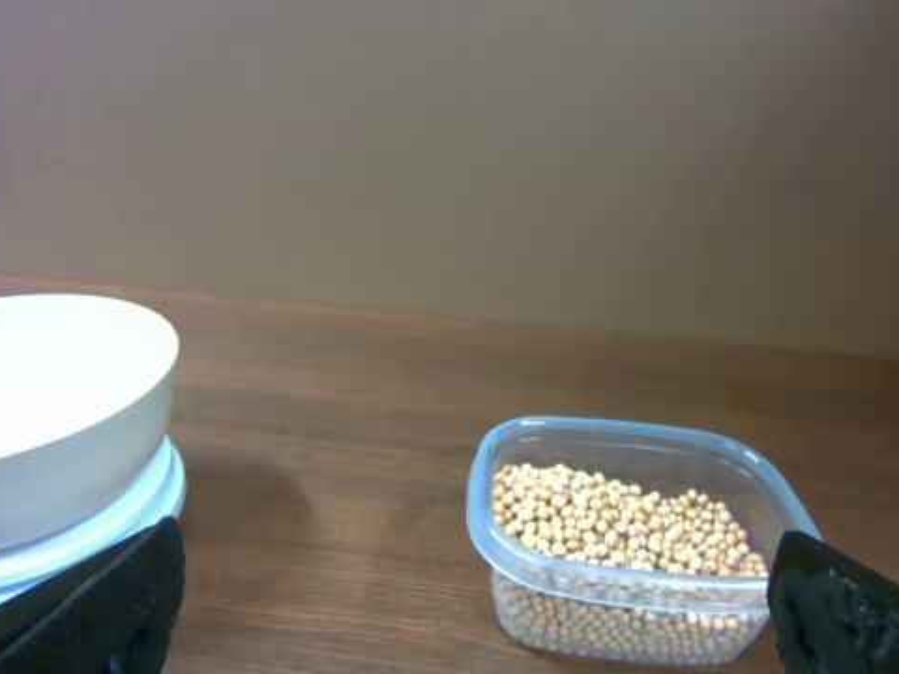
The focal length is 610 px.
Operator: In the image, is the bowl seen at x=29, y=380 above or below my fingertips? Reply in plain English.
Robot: In the image, the bowl seen at x=29, y=380 is above the fingertips.
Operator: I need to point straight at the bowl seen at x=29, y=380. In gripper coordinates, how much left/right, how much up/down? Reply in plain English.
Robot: It's 26.9 centimetres to the left and 10.1 centimetres down.
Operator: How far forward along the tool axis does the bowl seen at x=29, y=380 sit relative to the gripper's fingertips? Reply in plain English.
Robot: Roughly 24.0 centimetres.
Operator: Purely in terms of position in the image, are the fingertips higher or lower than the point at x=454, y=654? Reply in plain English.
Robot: In the image, the fingertips appear higher than the point at x=454, y=654.
